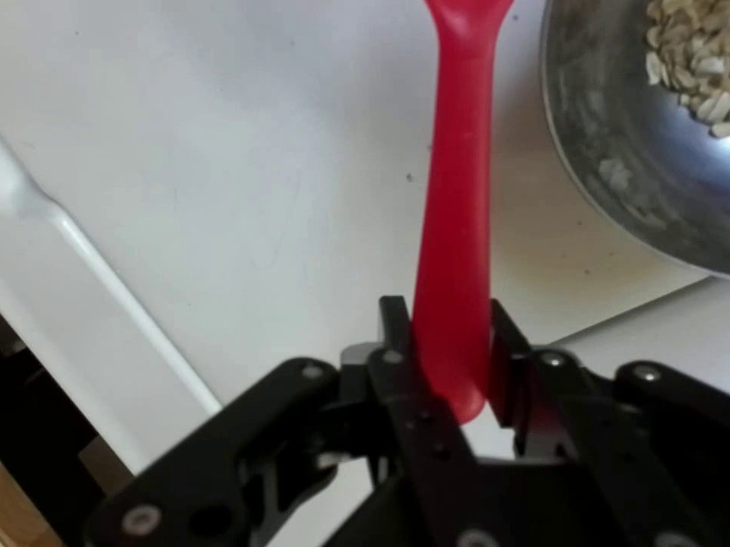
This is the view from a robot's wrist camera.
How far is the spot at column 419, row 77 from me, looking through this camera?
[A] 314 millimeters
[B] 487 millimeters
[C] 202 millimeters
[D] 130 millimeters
C
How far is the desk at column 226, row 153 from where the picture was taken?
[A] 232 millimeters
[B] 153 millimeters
A
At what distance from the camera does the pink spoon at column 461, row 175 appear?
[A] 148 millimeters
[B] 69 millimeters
A
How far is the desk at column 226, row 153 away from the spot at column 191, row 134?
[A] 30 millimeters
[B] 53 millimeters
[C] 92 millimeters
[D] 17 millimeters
D
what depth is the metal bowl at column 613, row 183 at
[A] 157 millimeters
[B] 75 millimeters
A
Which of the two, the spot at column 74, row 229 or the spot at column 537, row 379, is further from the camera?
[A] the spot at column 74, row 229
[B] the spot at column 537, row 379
A
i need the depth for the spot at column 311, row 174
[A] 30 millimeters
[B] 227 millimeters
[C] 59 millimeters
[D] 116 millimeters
B
